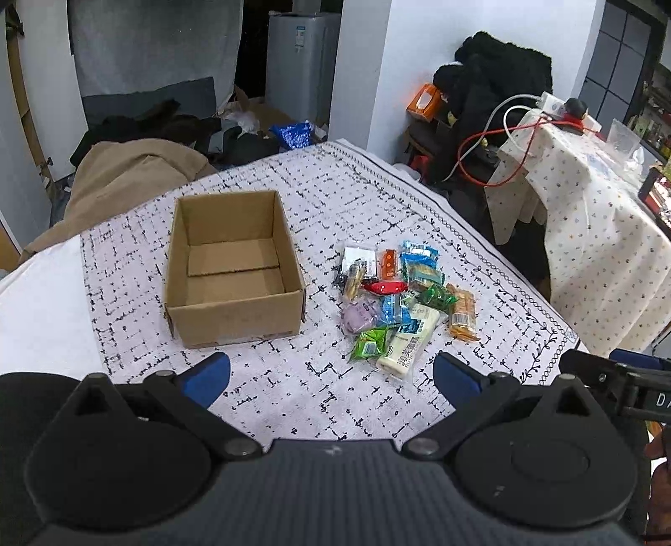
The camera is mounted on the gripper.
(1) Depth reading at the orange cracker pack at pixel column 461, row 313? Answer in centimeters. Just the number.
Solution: 41.1
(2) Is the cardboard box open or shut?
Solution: The cardboard box is open.
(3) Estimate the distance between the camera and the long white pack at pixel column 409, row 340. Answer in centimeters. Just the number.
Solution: 37.4
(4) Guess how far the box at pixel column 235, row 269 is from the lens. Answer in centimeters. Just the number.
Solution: 44.8
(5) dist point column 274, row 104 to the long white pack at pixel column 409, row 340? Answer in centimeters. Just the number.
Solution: 166.7
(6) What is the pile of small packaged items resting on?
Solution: The pile is resting on a white cloth with a black pattern.
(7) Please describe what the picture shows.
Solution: The picture shows black robotic equipment in front of a surface covered with a black-and-white patterned cloth, on which there are a brown carton and a pile of colourful packets, with a cluttered room behind.
